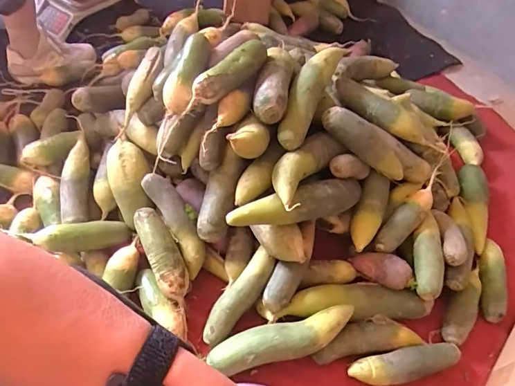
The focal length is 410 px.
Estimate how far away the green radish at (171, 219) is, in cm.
79.7
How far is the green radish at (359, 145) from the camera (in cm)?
79.1
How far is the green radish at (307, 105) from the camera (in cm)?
78.8
